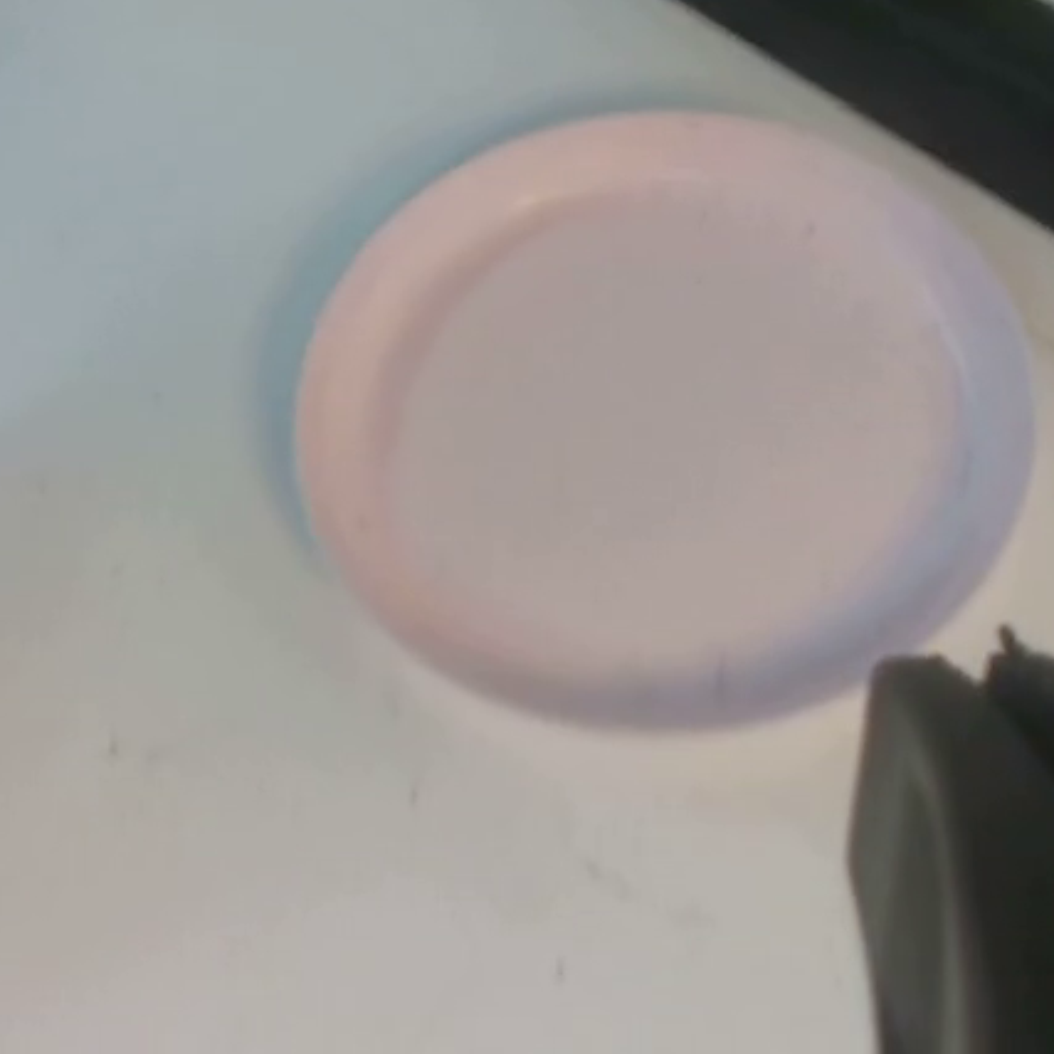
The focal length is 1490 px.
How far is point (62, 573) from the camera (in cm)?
41.5
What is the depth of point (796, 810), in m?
0.349
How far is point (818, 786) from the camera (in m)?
0.351
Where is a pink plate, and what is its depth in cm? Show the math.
Position in the image: (665, 425)
Edge pixels: (297, 419), (1030, 419)
Size in pixels = 1030 - 297 = 733 px
Actual size: about 18.9 cm
Depth = focal length * actual size / size in pixels = 1490 * 18.9 / 733 = 38.4 cm
